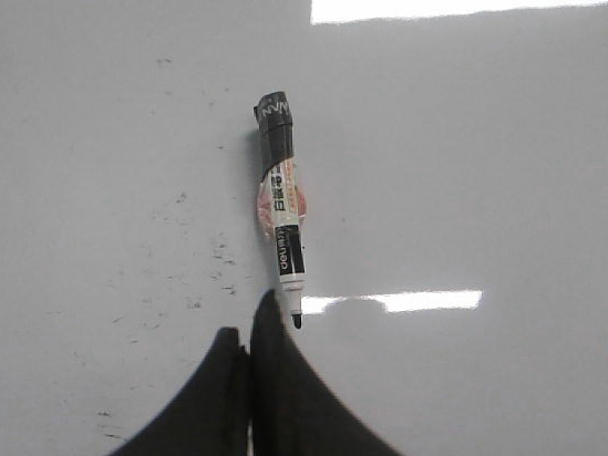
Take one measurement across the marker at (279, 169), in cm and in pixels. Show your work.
Real span ≈ 11.6 cm
Opposite edges: (277, 92), (284, 289)
Apparent span = √((284 − 277)² + (289 − 92)²) = 197 px
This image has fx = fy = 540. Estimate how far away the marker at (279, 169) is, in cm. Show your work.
Distance from the camera = focal length × real span / apparent span = 540 × 11.6 / 197 = 31.8 cm
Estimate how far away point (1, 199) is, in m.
0.340
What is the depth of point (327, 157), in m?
0.344
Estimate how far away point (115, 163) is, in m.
0.343
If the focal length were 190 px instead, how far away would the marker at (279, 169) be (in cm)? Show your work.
Distance from the camera = focal length × real span / apparent span = 190 × 11.6 / 197 = 11.2 cm
